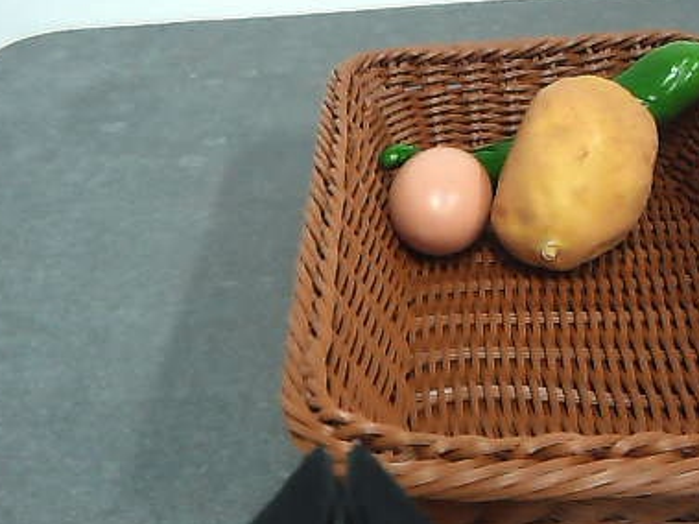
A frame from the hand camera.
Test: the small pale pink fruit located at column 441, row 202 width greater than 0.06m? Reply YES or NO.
NO
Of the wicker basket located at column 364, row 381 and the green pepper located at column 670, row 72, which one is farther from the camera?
the green pepper
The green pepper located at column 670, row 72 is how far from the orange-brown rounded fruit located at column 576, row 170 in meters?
0.108m
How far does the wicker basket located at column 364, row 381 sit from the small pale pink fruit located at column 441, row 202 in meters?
0.102m
